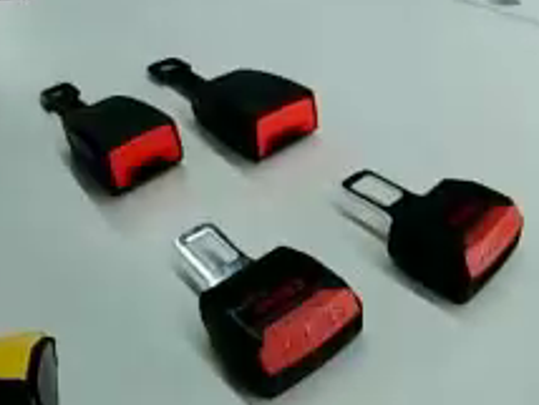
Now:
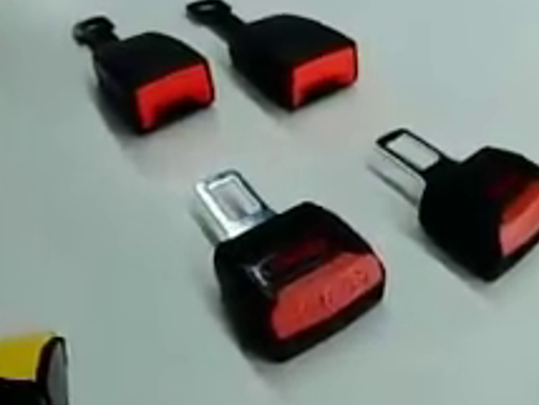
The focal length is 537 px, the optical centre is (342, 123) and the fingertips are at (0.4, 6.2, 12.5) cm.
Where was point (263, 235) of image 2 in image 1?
[243, 280]
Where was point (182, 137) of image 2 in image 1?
[156, 194]
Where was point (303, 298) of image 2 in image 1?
[288, 335]
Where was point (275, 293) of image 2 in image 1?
[261, 333]
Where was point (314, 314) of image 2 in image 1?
[299, 350]
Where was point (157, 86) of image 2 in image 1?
[128, 148]
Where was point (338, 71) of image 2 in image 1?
[299, 120]
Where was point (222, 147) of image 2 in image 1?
[195, 201]
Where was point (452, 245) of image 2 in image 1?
[422, 274]
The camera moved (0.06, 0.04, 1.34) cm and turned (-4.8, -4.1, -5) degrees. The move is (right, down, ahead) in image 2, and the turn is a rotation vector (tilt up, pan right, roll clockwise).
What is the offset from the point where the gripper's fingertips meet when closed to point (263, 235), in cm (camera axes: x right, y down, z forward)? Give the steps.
In image 1: (243, 280)
Lens distortion: too large to triangulate
Depth ≈ 19.1 cm
Right of the camera = (x - centre x) × depth / focal length = (263 - 342) × 19.1 / 537 = -2.8 cm
Down from the camera = (y - centre y) × depth / focal length = (235 - 123) × 19.1 / 537 = 4.0 cm
From the fingertips = (right, down, depth) - fingertips = (-2.8, 4.0, 19.1) - (0.4, 6.2, 12.5) = (-3.2, -2.2, 6.6) cm
Between the fingers? no
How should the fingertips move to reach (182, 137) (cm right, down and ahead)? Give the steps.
In image 1: (156, 194)
Lens distortion: too large to triangulate
Depth ≈ 28.4 cm
Right of the camera ≈ -8.7 cm
Down from the camera ≈ 0.8 cm
From the fingertips = (right, down, depth) - fingertips = (-8.7, 0.8, 28.4) - (0.4, 6.2, 12.5) = (-9.1, -5.4, 15.9) cm
Between the fingers? no
